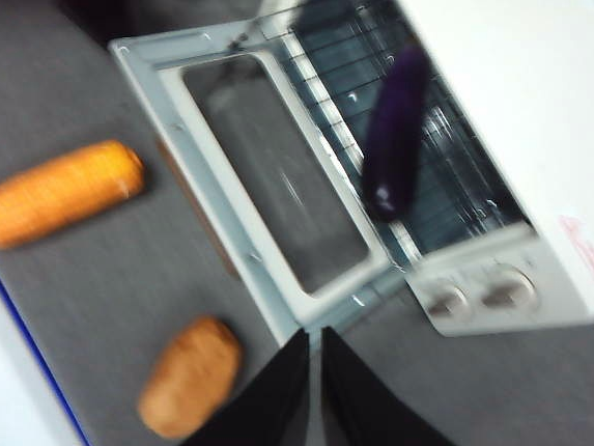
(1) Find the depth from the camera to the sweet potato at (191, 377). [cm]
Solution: around 34.9 centimeters
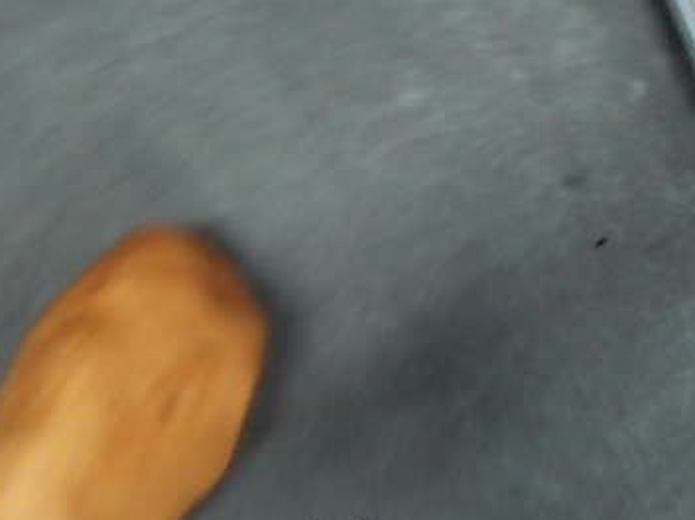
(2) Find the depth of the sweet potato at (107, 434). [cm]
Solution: around 19.4 centimeters
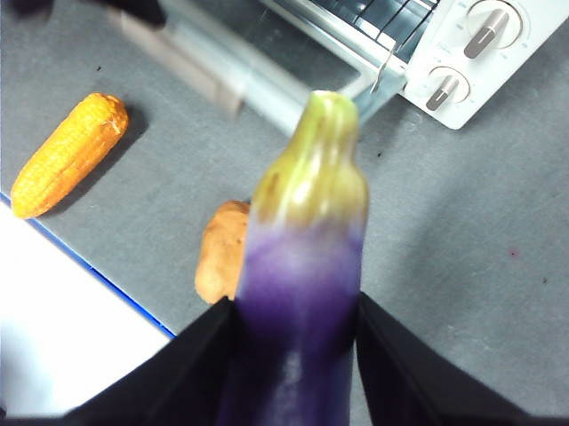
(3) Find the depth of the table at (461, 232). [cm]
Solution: around 38.9 centimeters
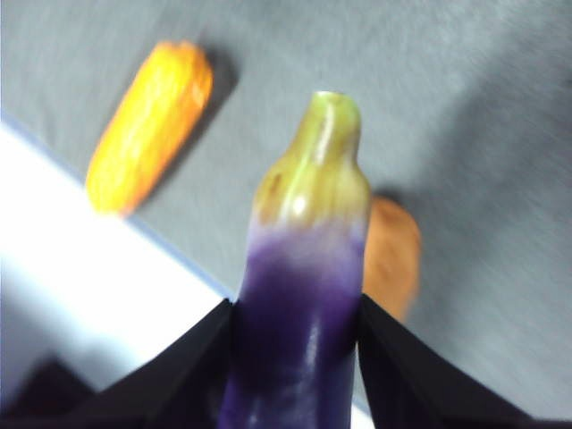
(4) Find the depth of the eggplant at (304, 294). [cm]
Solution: around 9.8 centimeters
